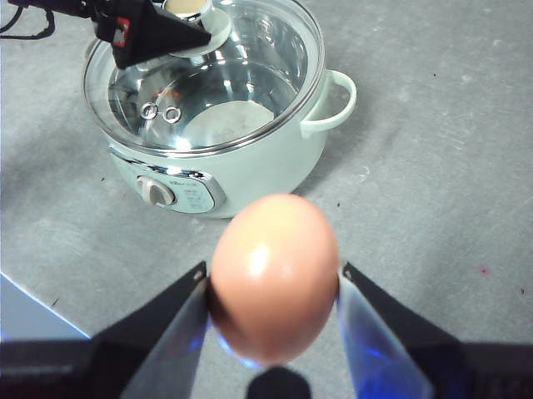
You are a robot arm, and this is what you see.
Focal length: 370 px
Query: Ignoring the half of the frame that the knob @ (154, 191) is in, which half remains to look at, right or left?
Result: right
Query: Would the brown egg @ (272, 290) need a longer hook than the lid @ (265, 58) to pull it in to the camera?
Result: no
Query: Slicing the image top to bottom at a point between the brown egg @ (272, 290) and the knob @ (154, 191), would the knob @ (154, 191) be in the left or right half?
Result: left
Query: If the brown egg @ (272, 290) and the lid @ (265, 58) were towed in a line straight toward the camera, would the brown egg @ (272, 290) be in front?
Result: yes
